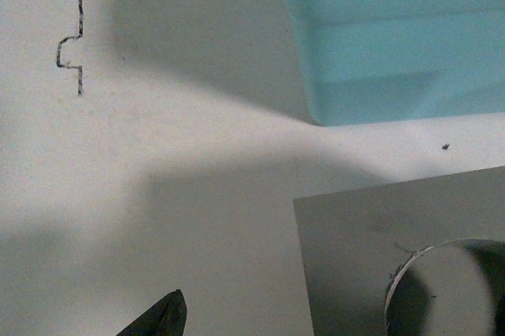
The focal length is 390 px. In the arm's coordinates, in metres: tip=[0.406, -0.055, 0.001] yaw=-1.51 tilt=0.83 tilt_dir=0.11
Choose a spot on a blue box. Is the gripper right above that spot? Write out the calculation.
Blue box: pixel (442, 36)
Spot straight below the gripper: (330, 297)
Error right in the picture: about 0.038 m
Error up in the picture: about 0.087 m
Picture right, in the arm's axes = (cos(yaw), sin(yaw)) = (cos(-1.51), sin(-1.51)) = (0.061, -0.998)
Picture up, in the arm's axes = (-sin(yaw), cos(yaw)) = (0.998, 0.061)
Move = error right * picture right + error up * picture up = 0.038 * (0.061, -0.998) + 0.087 * (0.998, 0.061) = (0.089, -0.033) m
Target = tip + move = (0.406, -0.055) + (0.089, -0.033) = (0.495, -0.088) m
Distance to move = sqrt(0.089^2 + (-0.033)^2) = 0.095 m
Lined up (within 0.02 m)? 0.095 >= 0.02, so no
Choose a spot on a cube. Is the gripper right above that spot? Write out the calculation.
Cube: pixel (366, 228)
Spot straight below the gripper: (330, 297)
Error right in the picture: about 0.010 m
Error up in the picture: about 0.019 m
Picture right, in the arm's axes = (cos(yaw), sin(yaw)) = (cos(-1.51), sin(-1.51)) = (0.061, -0.998)
Picture up, in the arm's axes = (-sin(yaw), cos(yaw)) = (0.998, 0.061)
Move = error right * picture right + error up * picture up = 0.010 * (0.061, -0.998) + 0.019 * (0.998, 0.061) = (0.020, -0.009) m
Target = tip + move = (0.406, -0.055) + (0.020, -0.009) = (0.426, -0.064) m
Distance to move = sqrt(0.020^2 + (-0.009)^2) = 0.022 m
Lined up (within 0.02 m)? 0.022 >= 0.02, so no
